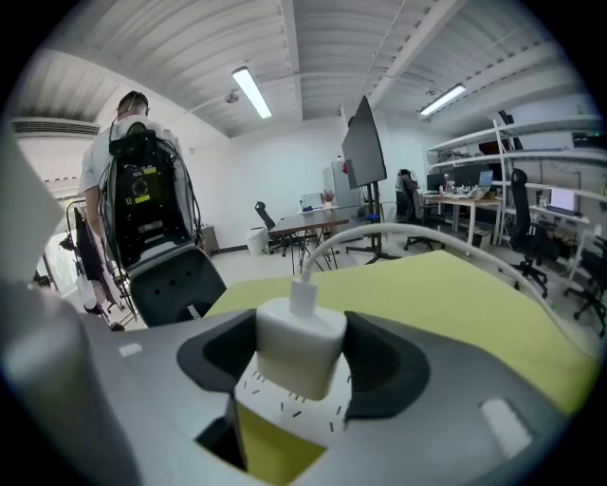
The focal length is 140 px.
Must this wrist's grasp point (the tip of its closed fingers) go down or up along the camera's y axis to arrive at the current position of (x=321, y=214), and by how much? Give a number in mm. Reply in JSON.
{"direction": "up", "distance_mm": 322}

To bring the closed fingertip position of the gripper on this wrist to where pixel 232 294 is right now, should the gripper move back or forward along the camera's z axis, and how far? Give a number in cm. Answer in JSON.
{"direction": "forward", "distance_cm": 19.8}

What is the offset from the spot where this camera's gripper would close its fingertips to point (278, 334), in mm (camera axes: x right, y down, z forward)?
(-5, -5, -41)

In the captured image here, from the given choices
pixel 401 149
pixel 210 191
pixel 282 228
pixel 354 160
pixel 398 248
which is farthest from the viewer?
pixel 210 191

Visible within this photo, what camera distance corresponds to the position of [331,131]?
2631 millimetres

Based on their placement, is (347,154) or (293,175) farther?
(293,175)

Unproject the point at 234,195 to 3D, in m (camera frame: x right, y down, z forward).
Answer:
(-1.585, -1.079, 3.079)

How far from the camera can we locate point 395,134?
2.45m

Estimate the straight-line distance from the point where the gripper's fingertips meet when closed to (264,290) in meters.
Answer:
0.22

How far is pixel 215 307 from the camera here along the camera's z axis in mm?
265

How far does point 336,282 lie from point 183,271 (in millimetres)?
528

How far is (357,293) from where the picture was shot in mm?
241

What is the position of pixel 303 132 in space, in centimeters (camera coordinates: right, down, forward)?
(3.1, -236.1, 266.8)

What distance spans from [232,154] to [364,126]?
3012 millimetres

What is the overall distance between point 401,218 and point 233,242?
13.266 feet

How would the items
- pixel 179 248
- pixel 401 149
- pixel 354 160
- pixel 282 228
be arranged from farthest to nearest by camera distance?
pixel 401 149 → pixel 354 160 → pixel 282 228 → pixel 179 248

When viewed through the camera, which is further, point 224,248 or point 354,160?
point 224,248

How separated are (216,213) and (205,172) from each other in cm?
107.7

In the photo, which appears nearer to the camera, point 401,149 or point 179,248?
point 179,248

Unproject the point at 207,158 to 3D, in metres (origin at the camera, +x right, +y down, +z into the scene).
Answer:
(-2.344, -2.023, 2.852)

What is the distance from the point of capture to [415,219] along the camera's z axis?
1.67 meters

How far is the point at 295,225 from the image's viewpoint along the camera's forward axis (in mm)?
1104

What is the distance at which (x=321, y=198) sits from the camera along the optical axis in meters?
2.12

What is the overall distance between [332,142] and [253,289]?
334.7cm

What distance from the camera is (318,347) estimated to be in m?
0.06

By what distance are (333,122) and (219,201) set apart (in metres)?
3.20

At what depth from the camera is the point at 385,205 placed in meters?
2.78
